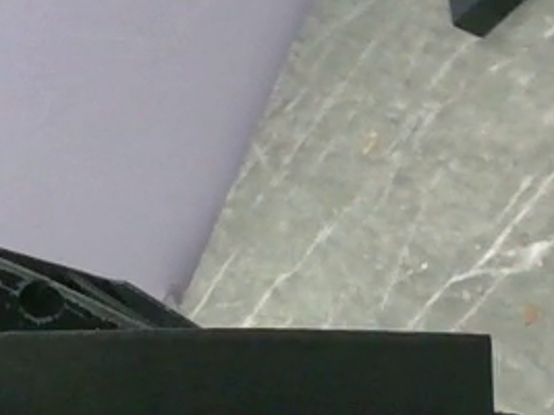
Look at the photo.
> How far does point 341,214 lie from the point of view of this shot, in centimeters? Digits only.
67
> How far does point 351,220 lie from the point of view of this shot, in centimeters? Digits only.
66
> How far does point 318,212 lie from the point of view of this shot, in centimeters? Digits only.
70
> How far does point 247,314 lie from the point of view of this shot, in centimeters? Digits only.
76
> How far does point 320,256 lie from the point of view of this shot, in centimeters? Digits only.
69
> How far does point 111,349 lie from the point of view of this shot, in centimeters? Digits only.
13
